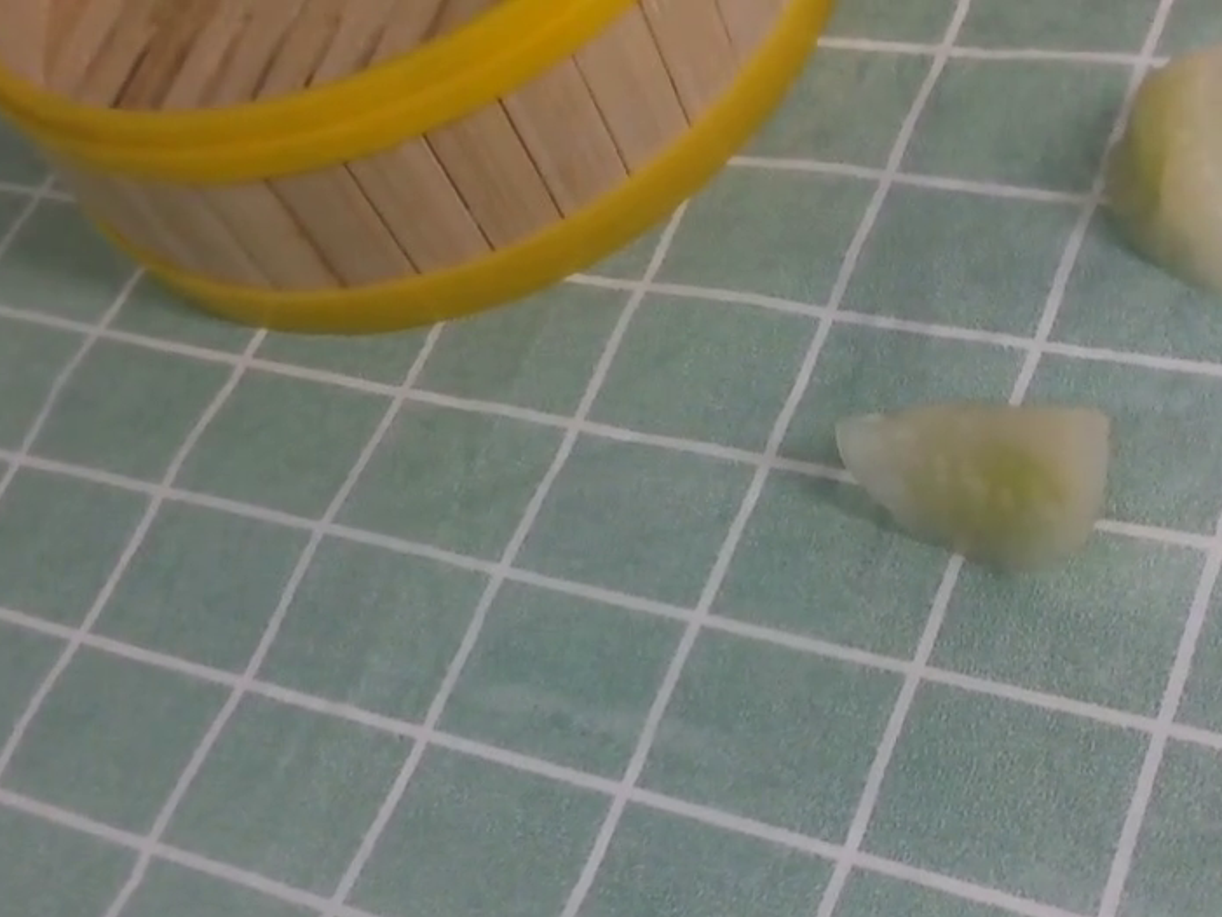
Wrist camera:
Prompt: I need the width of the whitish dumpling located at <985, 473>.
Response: about 30 mm

